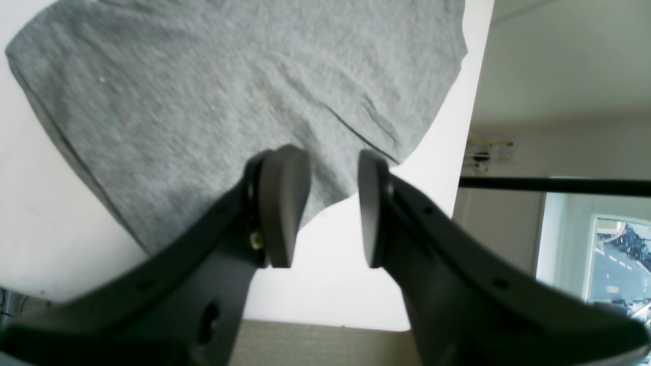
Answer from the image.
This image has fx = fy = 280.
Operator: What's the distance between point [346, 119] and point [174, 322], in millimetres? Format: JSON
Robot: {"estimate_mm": 202}
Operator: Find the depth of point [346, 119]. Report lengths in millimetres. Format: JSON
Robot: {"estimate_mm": 234}
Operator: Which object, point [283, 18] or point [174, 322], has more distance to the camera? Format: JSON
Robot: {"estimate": "point [283, 18]"}
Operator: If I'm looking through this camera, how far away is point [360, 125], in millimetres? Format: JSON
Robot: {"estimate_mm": 243}
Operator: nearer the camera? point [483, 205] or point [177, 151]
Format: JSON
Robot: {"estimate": "point [177, 151]"}
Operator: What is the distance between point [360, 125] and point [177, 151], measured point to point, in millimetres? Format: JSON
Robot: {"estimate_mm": 144}
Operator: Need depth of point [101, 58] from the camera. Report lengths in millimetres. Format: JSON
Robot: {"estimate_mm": 146}
